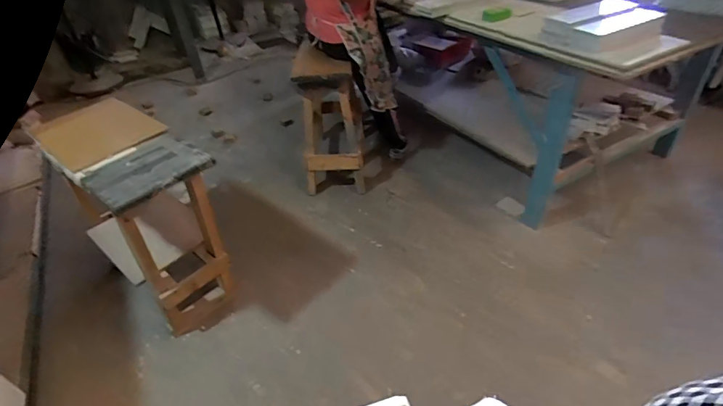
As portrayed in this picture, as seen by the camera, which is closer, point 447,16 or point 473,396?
point 473,396

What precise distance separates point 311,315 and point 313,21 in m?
1.313

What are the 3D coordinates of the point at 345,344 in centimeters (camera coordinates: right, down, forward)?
(-5.8, 50.3, 148.8)

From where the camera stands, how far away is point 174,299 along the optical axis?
1.481 metres

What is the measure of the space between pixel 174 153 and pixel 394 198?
1.100m

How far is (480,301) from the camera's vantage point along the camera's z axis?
1.616 m

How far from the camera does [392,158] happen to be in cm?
237.1

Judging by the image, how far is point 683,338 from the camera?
1.418 m

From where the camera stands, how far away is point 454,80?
2.783 m

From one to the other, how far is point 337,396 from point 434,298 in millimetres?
531

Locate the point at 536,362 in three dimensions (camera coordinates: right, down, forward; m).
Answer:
(0.584, 0.533, 1.398)

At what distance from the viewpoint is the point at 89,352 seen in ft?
4.925

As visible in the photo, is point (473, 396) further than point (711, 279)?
No

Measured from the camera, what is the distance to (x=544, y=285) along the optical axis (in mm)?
1633

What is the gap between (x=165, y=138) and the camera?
1.346 meters

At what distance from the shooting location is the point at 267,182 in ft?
7.260

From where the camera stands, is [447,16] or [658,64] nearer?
[658,64]

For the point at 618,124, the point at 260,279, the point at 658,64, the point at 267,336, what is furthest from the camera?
the point at 618,124

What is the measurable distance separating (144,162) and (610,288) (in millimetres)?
1699

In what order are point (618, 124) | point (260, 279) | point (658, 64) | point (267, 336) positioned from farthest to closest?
point (618, 124) > point (260, 279) > point (267, 336) > point (658, 64)

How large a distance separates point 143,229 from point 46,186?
3.488ft

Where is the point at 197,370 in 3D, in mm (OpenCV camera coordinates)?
(-565, 577, 1450)

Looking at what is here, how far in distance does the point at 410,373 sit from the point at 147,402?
871mm
